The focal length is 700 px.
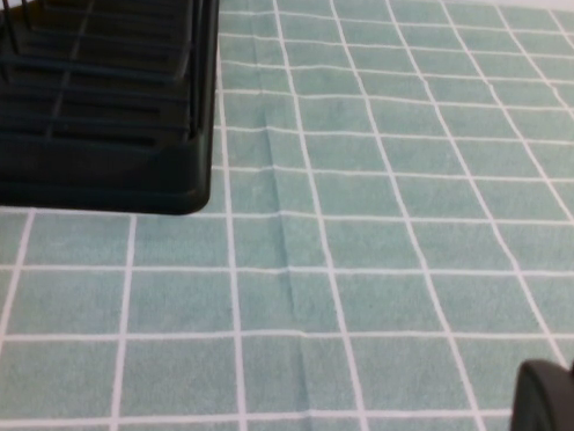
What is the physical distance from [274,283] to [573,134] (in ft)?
0.84

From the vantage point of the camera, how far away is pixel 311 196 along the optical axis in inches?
15.46

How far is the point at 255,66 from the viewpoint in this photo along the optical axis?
0.49 metres

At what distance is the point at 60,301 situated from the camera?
315mm

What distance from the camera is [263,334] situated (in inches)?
12.48

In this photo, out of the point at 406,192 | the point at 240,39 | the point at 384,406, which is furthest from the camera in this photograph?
the point at 240,39

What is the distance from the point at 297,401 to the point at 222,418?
0.03 metres

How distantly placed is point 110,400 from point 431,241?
0.612 feet

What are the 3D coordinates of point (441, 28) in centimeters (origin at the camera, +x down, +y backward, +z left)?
(-15.3, -57.7, -12.6)

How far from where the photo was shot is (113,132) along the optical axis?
0.40 metres

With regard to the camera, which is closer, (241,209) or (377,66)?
(241,209)

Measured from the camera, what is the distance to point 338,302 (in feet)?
1.10

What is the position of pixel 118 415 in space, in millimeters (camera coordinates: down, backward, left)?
(79, -279, 67)

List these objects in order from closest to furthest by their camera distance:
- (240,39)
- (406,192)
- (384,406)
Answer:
(384,406)
(406,192)
(240,39)

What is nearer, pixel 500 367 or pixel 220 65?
pixel 500 367

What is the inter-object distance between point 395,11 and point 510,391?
1.230 feet

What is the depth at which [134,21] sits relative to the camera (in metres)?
0.50

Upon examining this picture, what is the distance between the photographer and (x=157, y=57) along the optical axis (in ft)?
1.56

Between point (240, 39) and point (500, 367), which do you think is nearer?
point (500, 367)

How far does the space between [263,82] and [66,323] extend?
9.19 inches

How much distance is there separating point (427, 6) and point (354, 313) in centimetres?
36.7

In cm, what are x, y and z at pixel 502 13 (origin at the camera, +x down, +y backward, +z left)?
(-17.6, -61.5, -18.8)

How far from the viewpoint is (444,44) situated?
556 mm
